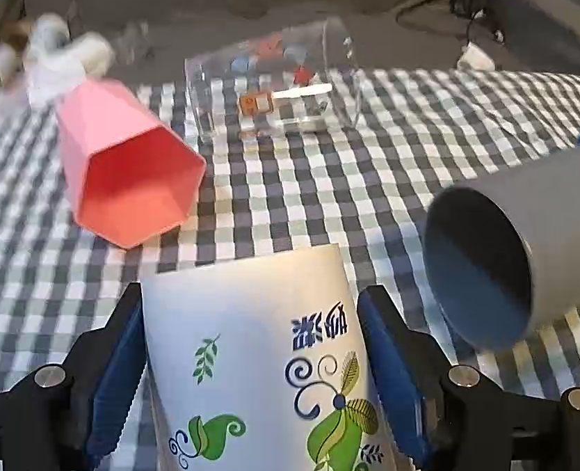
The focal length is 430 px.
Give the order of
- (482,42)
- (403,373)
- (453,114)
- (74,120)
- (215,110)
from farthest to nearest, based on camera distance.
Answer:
(482,42) > (453,114) > (215,110) > (74,120) > (403,373)

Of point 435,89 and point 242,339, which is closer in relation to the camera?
point 242,339

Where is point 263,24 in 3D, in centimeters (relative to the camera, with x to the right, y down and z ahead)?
(-5.4, -47.6, 88.4)

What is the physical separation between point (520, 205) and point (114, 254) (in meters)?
0.187

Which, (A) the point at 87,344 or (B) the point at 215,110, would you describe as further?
(B) the point at 215,110

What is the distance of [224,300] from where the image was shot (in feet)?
0.289

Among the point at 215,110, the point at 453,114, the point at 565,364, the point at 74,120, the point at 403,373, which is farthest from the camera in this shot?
the point at 453,114

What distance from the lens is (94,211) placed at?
188mm

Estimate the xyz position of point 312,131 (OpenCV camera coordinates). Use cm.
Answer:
(1.5, -6.7, 27.1)

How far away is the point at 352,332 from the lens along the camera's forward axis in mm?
95

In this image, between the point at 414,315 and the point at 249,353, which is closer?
the point at 249,353

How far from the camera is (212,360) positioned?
86mm

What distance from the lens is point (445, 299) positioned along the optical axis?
187 millimetres

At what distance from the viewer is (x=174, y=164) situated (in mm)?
204

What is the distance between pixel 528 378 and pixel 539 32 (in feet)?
2.870

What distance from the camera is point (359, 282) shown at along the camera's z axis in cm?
20.1

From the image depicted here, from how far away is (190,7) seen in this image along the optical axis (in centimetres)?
89.0

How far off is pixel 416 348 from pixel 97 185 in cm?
15.5

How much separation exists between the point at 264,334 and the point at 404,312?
119 millimetres

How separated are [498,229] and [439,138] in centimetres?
10.9

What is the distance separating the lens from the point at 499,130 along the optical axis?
27.3cm

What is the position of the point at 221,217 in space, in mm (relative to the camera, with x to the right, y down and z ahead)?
(-36, -9, 227)

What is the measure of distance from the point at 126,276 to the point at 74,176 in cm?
5.5
